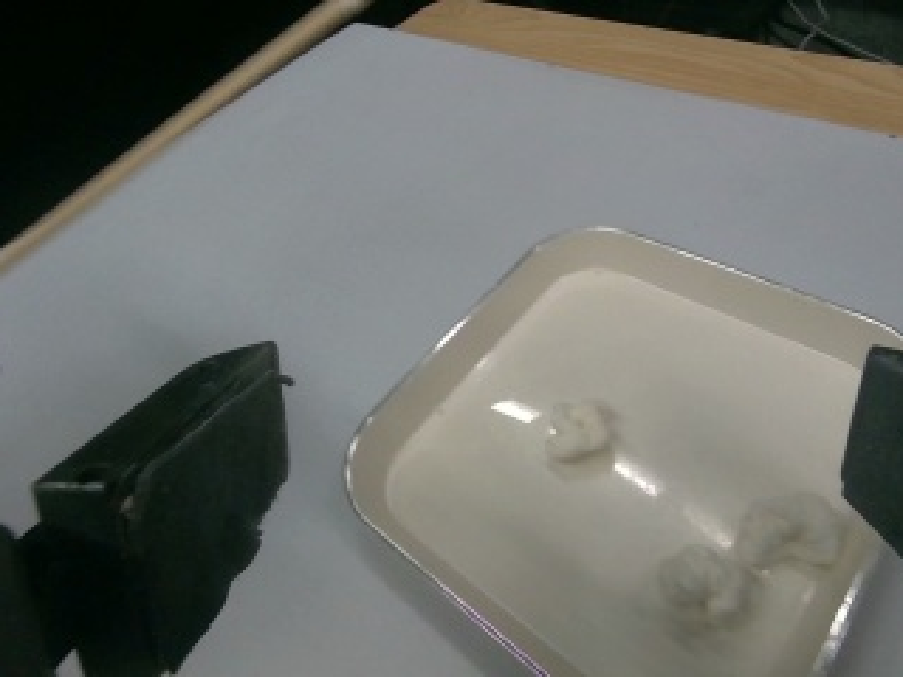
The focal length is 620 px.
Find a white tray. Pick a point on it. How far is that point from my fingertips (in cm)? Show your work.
Where the fingertips would meet: at (549, 374), depth ≈ 11.2 cm
White tray: at (625, 325), depth ≈ 24.0 cm
Ahead = object depth - fingertip depth = 24.0 - 11.2 = 12.8 cm
Right of the fingertips ≈ 3.9 cm
Down from the fingertips ≈ -1.1 cm
Distance = √(ahead² + right² + down²) = √(12.8² + 3.9² + (-1.1)²) = 13.4 cm
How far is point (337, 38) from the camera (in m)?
0.480
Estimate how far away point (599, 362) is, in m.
0.231
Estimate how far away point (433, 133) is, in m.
0.362
